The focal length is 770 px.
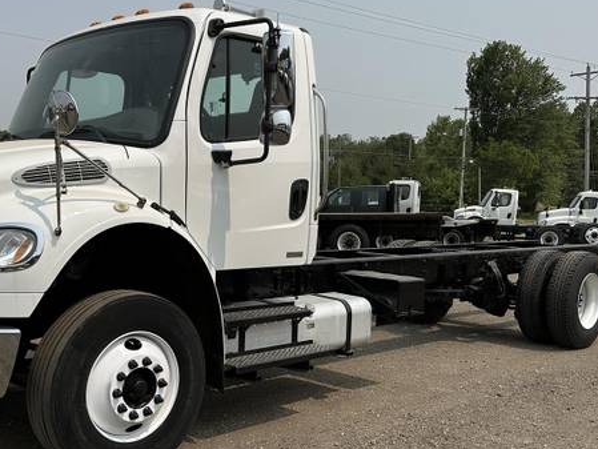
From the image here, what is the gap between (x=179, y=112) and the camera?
4.71 meters

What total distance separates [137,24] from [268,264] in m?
1.83

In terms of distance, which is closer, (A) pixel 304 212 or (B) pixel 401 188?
(A) pixel 304 212

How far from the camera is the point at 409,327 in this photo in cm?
994

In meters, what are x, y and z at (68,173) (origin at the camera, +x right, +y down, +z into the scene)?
(-1.27, -0.28, 4.21)

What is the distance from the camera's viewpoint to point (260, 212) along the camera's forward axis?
17.1 feet

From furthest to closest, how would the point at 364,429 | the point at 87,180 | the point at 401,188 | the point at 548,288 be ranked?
the point at 401,188 > the point at 548,288 > the point at 364,429 > the point at 87,180

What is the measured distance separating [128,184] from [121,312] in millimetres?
796

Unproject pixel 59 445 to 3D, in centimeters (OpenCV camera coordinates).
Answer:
(-122, 112, 382)

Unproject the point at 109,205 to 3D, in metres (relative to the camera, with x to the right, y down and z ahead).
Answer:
(-1.03, -0.10, 4.14)

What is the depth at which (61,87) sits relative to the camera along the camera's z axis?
5.20 metres

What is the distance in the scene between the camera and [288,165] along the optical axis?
17.6 ft

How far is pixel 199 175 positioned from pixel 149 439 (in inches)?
63.9

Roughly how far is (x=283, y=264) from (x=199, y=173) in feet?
3.39

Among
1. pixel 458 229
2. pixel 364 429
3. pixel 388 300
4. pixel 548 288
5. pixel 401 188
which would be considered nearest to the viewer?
pixel 364 429

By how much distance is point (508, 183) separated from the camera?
238 ft

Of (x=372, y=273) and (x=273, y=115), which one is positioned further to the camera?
(x=372, y=273)

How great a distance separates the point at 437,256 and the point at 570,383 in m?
1.73

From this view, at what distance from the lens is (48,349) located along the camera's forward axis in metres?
3.83

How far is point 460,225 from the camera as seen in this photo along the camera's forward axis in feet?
60.4

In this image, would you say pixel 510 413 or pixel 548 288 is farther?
pixel 548 288

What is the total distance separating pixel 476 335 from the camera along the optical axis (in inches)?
370

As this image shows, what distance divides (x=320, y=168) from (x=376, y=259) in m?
1.40
